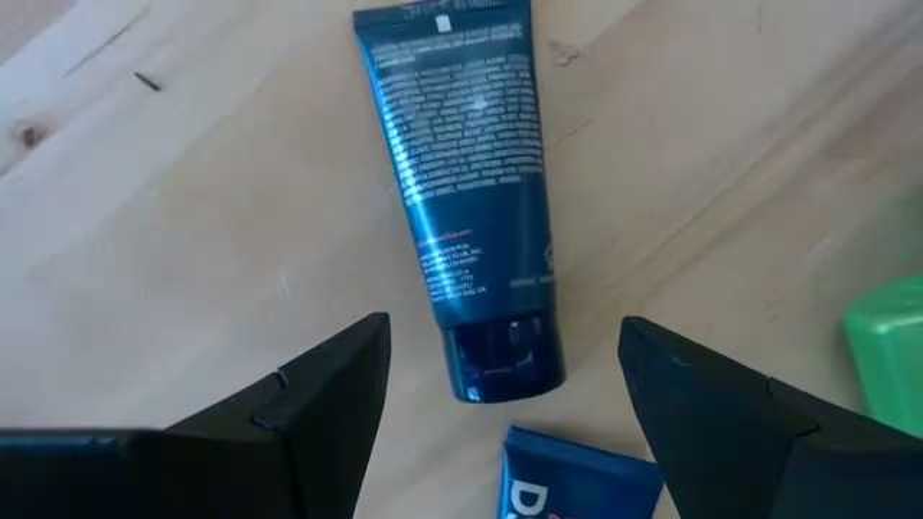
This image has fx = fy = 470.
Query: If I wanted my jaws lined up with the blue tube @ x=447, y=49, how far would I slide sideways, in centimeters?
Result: 1.4 cm left
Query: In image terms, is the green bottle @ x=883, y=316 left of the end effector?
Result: Nope
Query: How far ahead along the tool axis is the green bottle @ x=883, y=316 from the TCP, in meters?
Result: 0.014 m
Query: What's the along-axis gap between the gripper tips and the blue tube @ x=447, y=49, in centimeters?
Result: 3.1 cm
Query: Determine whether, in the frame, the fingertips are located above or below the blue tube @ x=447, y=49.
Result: Below
